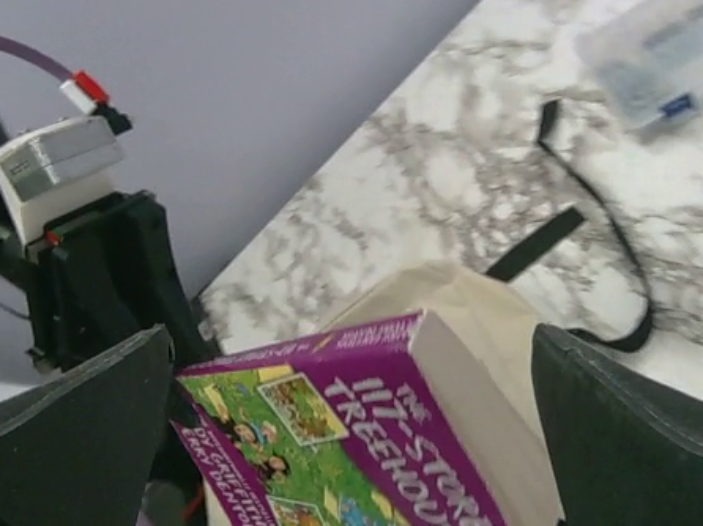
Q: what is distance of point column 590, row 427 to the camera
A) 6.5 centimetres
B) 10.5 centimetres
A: B) 10.5 centimetres
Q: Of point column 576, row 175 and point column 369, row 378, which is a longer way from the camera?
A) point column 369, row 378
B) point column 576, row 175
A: B) point column 576, row 175
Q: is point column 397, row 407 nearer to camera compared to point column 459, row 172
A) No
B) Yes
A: B) Yes
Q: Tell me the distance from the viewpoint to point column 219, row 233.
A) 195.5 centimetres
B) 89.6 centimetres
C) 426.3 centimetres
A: B) 89.6 centimetres
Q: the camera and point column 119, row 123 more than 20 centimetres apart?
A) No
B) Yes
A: B) Yes
